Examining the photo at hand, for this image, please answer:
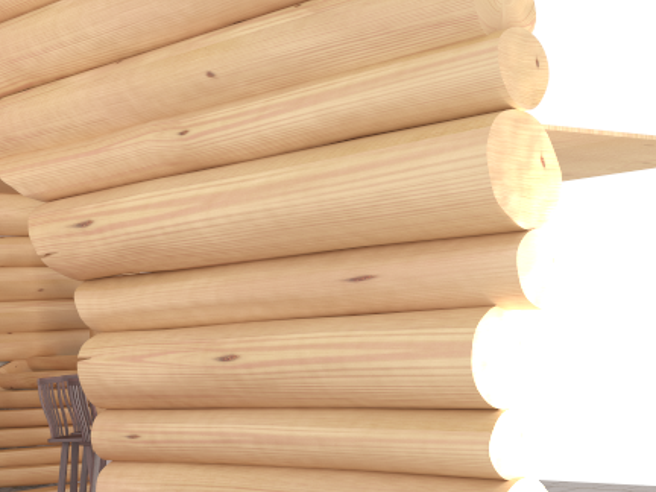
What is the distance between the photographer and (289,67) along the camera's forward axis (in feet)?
21.8

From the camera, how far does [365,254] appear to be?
645 centimetres

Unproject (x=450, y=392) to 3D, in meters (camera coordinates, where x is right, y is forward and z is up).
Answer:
(0.53, 5.92, -0.64)

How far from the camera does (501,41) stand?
5831 millimetres

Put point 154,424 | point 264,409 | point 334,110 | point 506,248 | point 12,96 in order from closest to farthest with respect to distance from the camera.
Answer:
1. point 506,248
2. point 334,110
3. point 264,409
4. point 154,424
5. point 12,96

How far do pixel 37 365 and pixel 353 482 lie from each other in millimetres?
8293

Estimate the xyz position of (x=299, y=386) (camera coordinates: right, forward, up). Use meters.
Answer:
(-0.14, 6.54, -0.68)

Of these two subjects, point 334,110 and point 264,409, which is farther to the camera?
point 264,409

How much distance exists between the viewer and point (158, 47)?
7603 millimetres

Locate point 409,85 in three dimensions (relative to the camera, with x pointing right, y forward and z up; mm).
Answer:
(358, 6121, 710)

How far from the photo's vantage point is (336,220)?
6.36 m

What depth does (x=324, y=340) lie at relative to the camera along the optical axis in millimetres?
6433

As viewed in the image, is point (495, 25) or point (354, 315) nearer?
point (495, 25)

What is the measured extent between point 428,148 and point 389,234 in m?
0.50

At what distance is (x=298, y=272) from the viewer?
6708 mm

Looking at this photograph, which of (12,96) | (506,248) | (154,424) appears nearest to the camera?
(506,248)

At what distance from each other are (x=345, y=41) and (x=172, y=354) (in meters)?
1.98

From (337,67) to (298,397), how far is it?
1602 millimetres

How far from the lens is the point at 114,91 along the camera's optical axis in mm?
7591

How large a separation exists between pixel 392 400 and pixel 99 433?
2259 mm

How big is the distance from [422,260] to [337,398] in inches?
32.2

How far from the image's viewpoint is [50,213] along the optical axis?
8030mm

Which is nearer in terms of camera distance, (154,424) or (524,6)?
(524,6)
